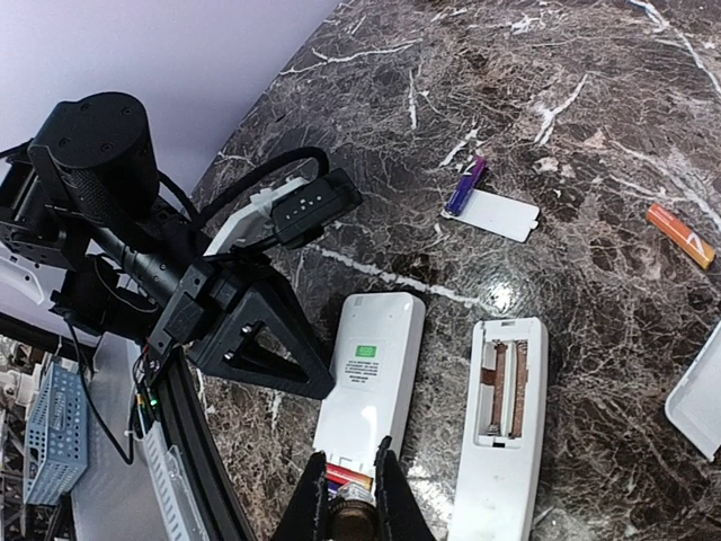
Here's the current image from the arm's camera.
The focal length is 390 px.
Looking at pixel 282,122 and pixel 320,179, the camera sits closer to pixel 320,179.
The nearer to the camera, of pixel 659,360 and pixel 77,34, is pixel 659,360.
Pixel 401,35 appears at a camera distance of 37.4 centimetres.
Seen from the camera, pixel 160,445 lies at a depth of 36.0 centimetres.
